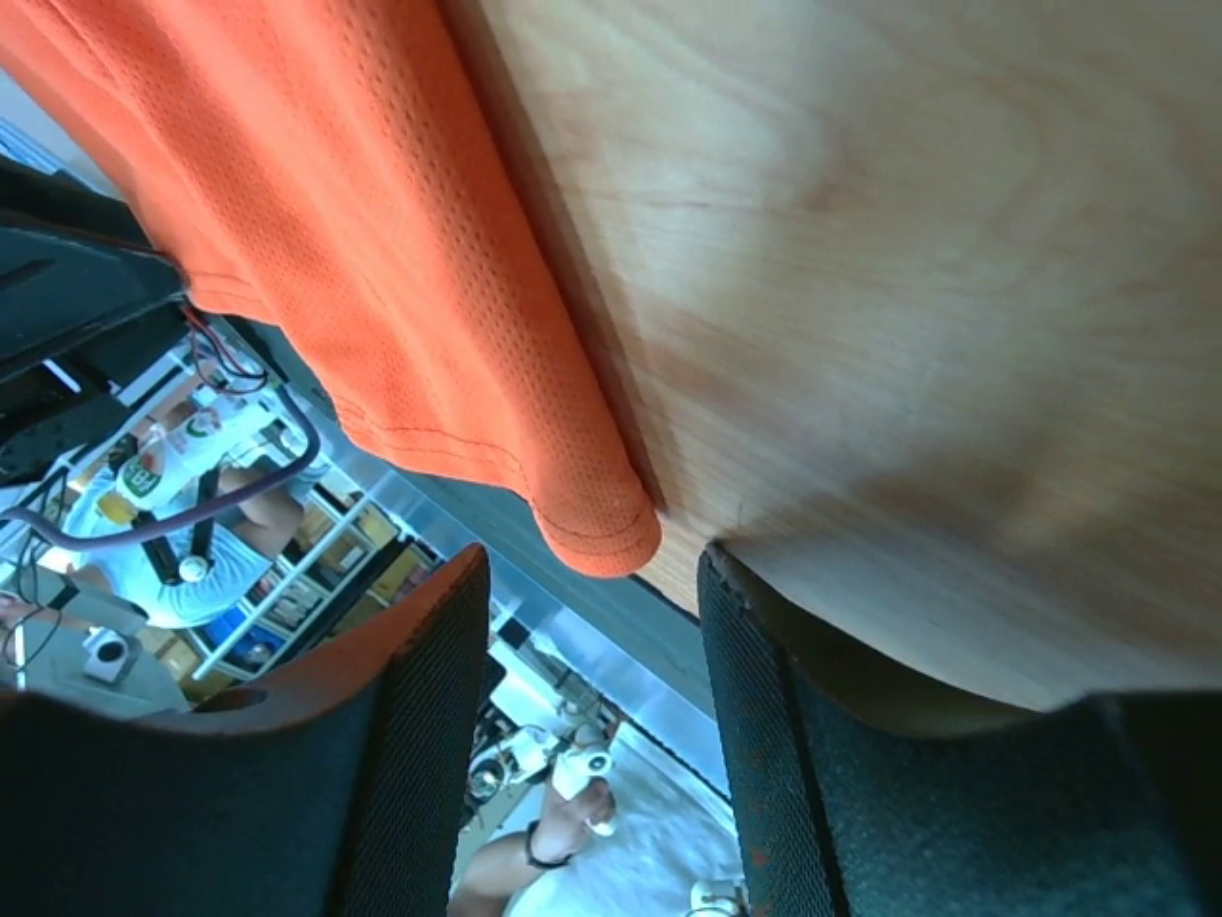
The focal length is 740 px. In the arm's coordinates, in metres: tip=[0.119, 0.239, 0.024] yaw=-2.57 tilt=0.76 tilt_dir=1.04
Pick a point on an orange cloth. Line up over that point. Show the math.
Orange cloth: at (298, 144)
Going straight down, the gripper lands at: (597, 556)
Gap right in the picture: about -0.062 m
Gap up in the picture: about 0.064 m
Picture right, in the arm's axes = (cos(yaw), sin(yaw)) = (cos(-2.57), sin(-2.57)) = (-0.841, -0.541)
Picture up, in the arm's axes = (-sin(yaw), cos(yaw)) = (0.541, -0.841)
Move = gap right * picture right + gap up * picture up = -0.062 * (-0.841, -0.541) + 0.064 * (0.541, -0.841) = (0.087, -0.020) m
Goal = tip + move = (0.119, 0.239) + (0.087, -0.020) = (0.206, 0.219) m
Distance to move = sqrt(0.087^2 + (-0.020)^2) = 0.089 m
Already lined up (within 0.02 m)? 0.089 >= 0.02, so no
